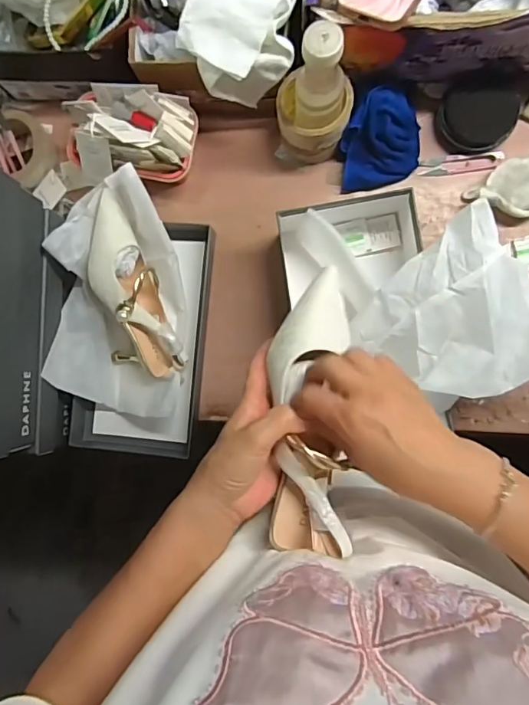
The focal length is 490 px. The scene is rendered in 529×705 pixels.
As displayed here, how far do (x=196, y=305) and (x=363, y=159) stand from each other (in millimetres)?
282

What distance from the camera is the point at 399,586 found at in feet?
1.01

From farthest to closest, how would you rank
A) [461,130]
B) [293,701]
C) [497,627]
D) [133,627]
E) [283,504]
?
[461,130]
[283,504]
[133,627]
[497,627]
[293,701]

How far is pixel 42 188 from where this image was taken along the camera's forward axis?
2.180 feet

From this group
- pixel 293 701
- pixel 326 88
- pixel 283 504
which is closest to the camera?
pixel 293 701

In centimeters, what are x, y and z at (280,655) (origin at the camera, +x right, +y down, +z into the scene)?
(0.8, 15.4, 25.6)

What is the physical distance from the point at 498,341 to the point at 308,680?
0.37m

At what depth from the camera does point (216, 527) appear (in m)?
0.38

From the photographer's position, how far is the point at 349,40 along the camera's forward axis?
58.3 cm

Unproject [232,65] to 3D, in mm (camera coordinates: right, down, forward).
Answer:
(-36, -319, 539)

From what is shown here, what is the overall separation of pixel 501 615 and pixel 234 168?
1.908 feet

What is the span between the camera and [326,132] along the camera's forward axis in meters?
0.59

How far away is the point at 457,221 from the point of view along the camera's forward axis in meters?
0.52

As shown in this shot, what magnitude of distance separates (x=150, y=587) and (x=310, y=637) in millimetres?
148

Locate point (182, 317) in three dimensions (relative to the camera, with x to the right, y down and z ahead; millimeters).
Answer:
(-112, -48, 656)

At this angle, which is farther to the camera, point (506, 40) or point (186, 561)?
point (506, 40)

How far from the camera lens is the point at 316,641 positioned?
0.27 metres

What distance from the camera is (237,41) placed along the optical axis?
0.54m

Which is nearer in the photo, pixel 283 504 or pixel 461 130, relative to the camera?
pixel 283 504

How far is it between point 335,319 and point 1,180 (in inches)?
14.52

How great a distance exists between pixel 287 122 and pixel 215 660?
1.831 ft

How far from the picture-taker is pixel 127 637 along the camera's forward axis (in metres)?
0.35
